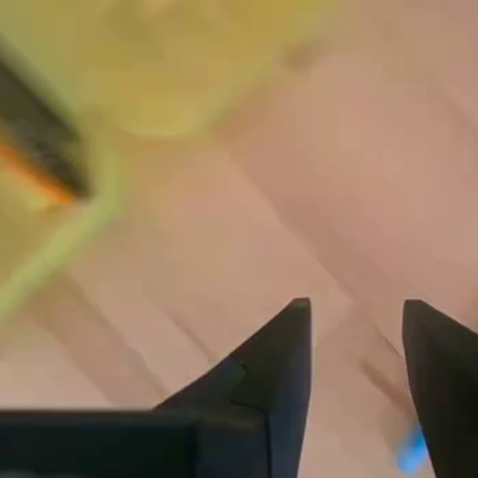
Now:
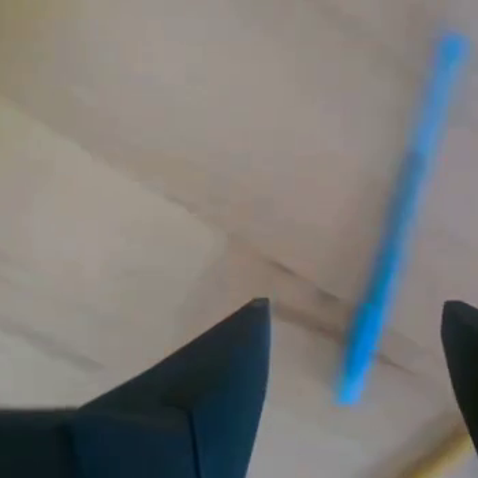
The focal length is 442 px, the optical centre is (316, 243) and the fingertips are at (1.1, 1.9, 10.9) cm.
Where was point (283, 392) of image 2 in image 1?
[359, 447]
